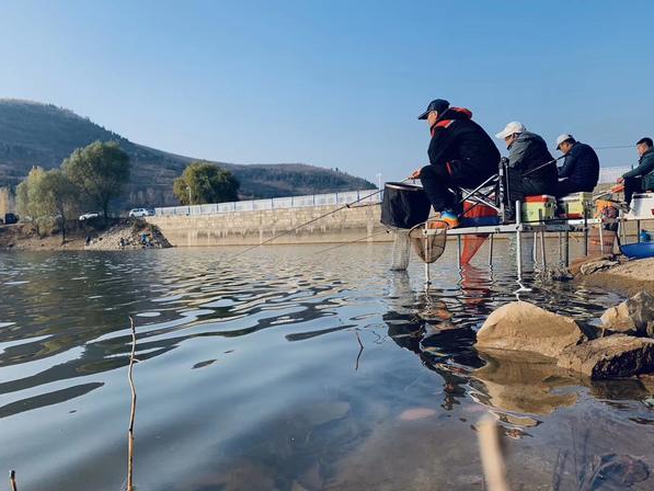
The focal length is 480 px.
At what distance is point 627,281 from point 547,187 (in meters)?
2.35

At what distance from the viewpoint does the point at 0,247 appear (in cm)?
6907

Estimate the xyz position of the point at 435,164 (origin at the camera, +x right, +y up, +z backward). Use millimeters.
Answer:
(2105, 1562, -9288)

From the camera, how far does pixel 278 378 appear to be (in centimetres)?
421

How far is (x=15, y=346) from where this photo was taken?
6.06 m

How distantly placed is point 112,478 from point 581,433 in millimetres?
2563

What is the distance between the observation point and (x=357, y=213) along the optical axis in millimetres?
50475

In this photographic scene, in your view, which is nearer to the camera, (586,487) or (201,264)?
(586,487)

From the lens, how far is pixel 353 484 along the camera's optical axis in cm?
231

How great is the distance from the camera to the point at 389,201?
10.6 meters

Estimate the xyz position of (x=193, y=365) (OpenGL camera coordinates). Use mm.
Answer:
(-1332, -1196, -4792)

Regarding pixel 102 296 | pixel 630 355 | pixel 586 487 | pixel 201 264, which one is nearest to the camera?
pixel 586 487

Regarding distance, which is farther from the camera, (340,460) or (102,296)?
(102,296)

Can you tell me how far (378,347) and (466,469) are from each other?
2.64 metres

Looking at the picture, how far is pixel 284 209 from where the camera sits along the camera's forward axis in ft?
190

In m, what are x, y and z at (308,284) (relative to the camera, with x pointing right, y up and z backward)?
(-0.46, -0.95, -11.77)

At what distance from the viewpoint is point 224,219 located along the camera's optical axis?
61.9m

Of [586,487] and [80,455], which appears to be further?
[80,455]

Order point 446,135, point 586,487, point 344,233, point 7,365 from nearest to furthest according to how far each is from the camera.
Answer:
point 586,487, point 7,365, point 446,135, point 344,233

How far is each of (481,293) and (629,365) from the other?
4976mm

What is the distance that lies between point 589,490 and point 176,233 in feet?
222

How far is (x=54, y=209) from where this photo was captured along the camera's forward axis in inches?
2687

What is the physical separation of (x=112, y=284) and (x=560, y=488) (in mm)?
14116
